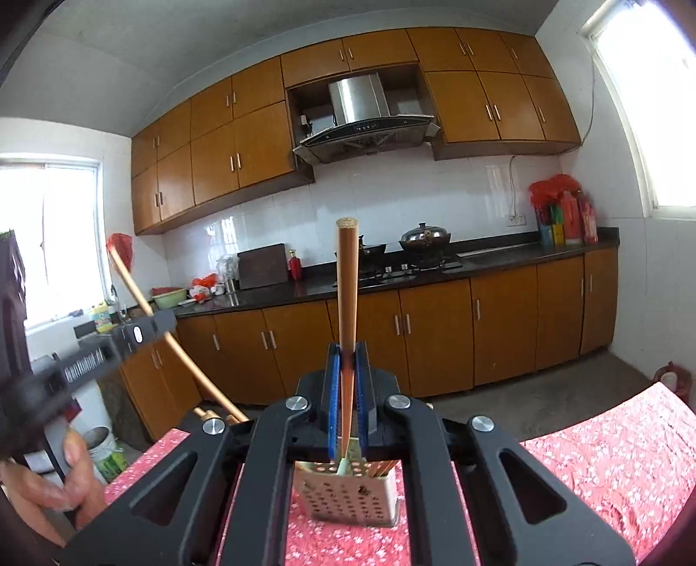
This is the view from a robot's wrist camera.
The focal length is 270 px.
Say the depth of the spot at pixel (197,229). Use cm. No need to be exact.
209
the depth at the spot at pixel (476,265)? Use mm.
1306
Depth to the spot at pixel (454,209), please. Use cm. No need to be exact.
173
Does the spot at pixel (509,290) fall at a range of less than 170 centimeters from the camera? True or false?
true
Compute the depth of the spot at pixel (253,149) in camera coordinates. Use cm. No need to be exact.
151
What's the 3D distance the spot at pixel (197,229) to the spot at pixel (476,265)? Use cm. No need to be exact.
219
